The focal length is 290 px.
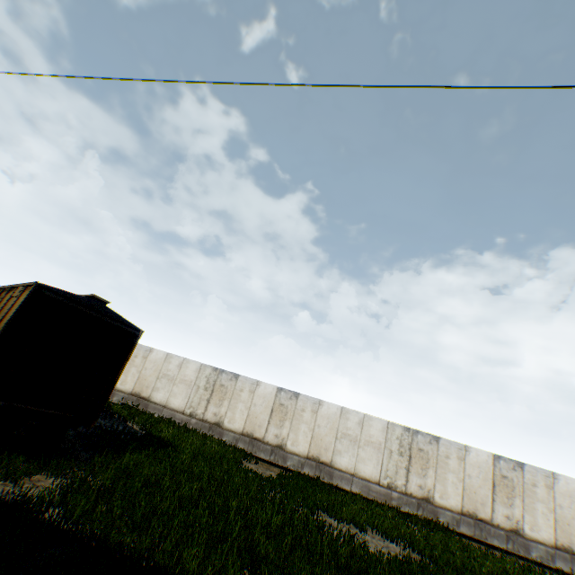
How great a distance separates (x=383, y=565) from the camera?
7145 millimetres

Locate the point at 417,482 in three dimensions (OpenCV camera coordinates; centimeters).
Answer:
(624, 940, 1383)

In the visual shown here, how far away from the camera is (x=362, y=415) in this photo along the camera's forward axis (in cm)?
1525

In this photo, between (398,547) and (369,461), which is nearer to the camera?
(398,547)

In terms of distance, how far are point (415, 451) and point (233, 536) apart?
11.4 meters

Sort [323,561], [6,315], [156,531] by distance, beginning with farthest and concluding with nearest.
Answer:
[6,315]
[323,561]
[156,531]

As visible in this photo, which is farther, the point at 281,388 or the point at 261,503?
the point at 281,388

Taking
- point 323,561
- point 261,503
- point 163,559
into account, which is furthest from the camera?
point 261,503

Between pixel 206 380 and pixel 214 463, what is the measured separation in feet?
20.5

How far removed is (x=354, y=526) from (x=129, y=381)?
1444 centimetres

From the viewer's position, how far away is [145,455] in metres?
9.88

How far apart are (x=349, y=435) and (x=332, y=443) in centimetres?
98

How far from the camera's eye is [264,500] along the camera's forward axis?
9.05 m

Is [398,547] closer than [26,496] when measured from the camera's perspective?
No

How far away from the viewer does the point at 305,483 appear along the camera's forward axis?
40.1 ft

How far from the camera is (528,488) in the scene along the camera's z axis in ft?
43.3

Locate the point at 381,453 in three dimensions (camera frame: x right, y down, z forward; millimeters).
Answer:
(4730, 8351, 14484)

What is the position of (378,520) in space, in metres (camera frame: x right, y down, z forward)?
(3.34, 8.53, 10.52)

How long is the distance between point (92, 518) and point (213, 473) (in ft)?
14.9

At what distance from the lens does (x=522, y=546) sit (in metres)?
12.5

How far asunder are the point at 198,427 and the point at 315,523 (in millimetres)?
9384

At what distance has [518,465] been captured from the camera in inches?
534

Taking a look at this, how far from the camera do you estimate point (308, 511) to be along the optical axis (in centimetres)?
922
